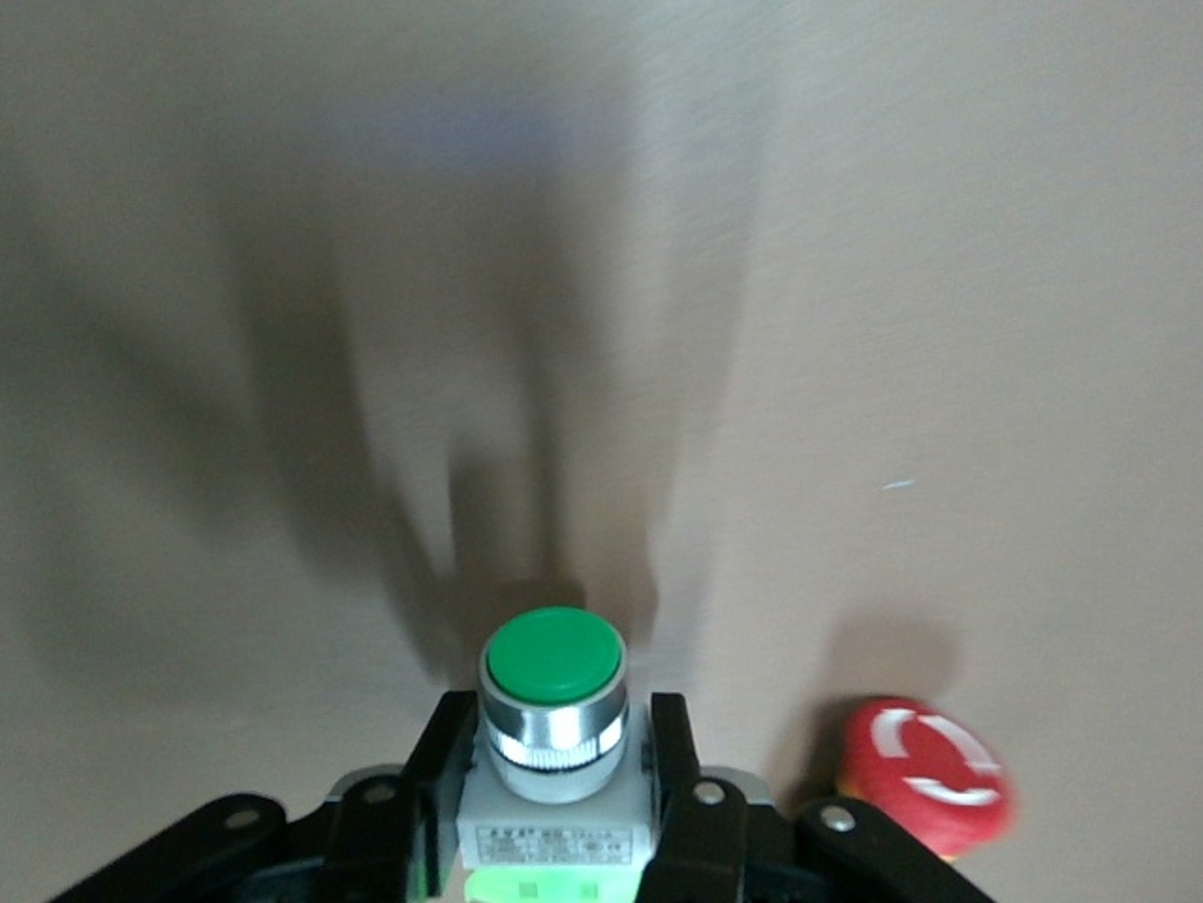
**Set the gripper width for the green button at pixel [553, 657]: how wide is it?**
24 mm

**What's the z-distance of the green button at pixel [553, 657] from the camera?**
130 mm

